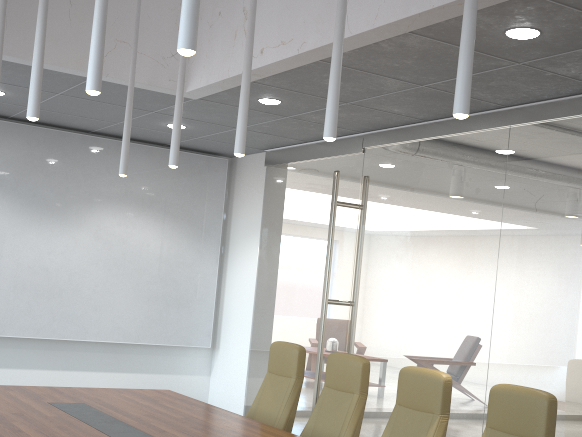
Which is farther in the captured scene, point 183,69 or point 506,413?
point 183,69

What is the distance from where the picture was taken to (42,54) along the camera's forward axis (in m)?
4.96

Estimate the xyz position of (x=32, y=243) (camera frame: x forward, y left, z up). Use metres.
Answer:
(10.20, 3.02, -0.29)

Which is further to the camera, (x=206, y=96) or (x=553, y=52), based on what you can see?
(x=206, y=96)

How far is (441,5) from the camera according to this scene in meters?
5.17

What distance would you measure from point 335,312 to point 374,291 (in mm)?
680

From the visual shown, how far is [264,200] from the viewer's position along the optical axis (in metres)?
10.9

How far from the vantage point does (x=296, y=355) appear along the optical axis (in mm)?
6697

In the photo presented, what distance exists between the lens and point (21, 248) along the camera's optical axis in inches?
399

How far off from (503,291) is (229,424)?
283 cm

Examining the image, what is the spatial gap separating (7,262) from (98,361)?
1.72 meters

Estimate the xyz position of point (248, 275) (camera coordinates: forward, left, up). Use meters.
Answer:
(11.10, 0.53, -0.72)

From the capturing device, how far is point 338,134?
31.2 feet

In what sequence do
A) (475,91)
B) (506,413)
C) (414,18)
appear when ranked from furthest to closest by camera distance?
(475,91) > (414,18) > (506,413)

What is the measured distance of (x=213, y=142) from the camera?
10733 millimetres

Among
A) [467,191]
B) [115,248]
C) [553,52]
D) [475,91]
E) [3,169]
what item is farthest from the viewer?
[115,248]

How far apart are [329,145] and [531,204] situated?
3.02 meters

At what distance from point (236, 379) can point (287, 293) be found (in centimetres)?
156

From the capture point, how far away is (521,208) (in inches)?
290

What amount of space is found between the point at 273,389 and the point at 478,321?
195cm

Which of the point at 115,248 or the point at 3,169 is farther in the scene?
the point at 115,248

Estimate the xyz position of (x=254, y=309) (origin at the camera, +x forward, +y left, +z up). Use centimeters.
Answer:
(1081, 45, -111)

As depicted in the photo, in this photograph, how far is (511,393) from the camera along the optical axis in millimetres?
4850
